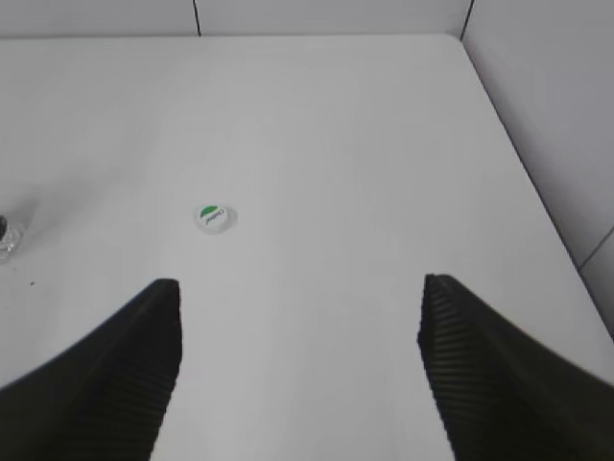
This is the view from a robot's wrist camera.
In this image, the depth of the spot at column 40, row 149 is roughly 0.536 metres.
The camera sees the spot at column 275, row 215 at a depth of 0.485 metres.
The depth of the cap @ column 215, row 217 is 0.470 metres.
The distance between the lens and the side wall @ column 546, row 115 is 0.536 metres.
Of the two, the spot at column 477, row 150 and the spot at column 389, row 430, the one nearest the camera is the spot at column 389, row 430.
The spot at column 358, row 283 appears at a camera distance of 0.438 metres.
From where the picture was taken, the spot at column 376, row 307 is about 0.423 metres away.
Going straight from the spot at column 275, row 215 to the cap @ column 215, row 217 covers 0.061 metres.
